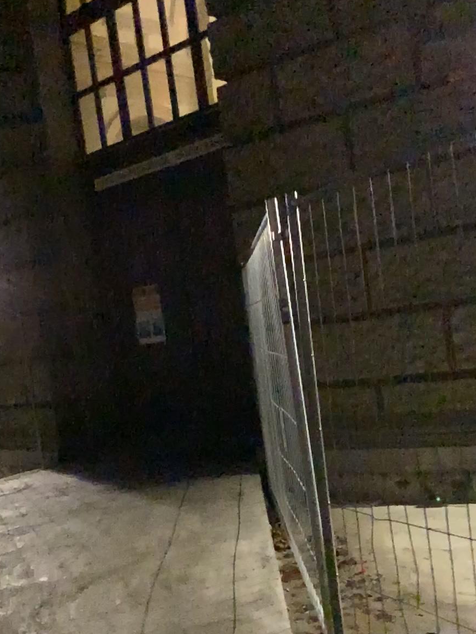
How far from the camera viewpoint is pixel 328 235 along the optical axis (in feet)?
10.7

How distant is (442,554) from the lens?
2.76 meters

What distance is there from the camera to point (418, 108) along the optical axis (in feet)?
8.94

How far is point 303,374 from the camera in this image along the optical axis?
3491 mm

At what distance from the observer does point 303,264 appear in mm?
3393

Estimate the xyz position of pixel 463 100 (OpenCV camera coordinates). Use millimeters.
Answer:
(623, -598, 2519)

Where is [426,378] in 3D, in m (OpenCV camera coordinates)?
(0.59, 0.20, 2.77)

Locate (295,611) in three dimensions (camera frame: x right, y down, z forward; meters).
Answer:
(0.27, 1.35, 3.93)

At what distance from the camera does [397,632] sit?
358 centimetres

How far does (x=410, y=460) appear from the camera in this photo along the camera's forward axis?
290cm

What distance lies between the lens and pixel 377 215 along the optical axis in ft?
9.74

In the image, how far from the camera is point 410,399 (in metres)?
2.87
